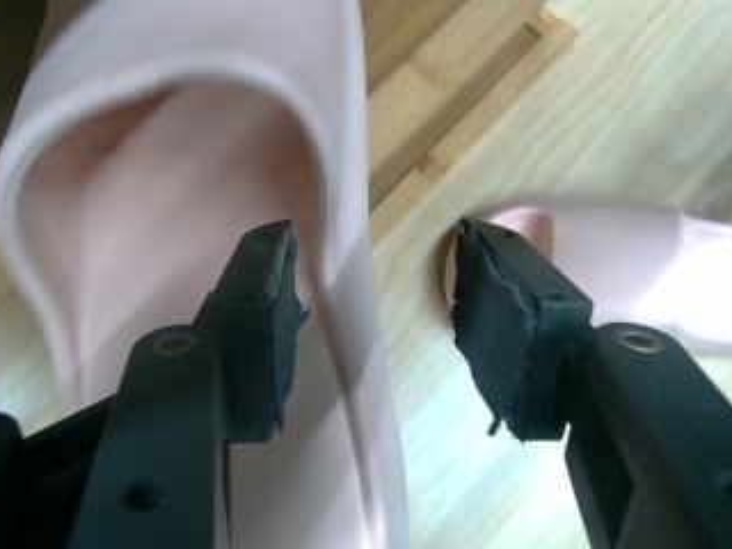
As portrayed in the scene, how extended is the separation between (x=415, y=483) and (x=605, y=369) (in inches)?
11.78

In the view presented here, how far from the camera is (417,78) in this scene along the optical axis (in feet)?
1.270

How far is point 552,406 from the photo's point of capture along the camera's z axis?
88mm

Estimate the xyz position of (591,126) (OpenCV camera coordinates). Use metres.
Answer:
(0.173, -0.114, 0.389)

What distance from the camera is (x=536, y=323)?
0.274ft

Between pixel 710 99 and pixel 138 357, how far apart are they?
0.469 meters

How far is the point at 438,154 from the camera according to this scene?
0.379m

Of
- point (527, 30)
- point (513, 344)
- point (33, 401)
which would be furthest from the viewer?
point (527, 30)

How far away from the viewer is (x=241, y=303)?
0.268ft

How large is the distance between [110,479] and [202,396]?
0.59 inches

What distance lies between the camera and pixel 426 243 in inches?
14.51

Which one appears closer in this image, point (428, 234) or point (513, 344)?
point (513, 344)

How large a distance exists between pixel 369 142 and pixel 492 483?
260 mm

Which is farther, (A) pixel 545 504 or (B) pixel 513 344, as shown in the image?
(A) pixel 545 504

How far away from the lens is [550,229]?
12.86 inches

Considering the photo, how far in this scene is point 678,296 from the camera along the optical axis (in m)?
0.341

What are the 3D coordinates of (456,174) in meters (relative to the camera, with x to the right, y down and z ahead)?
(0.067, -0.075, 0.377)
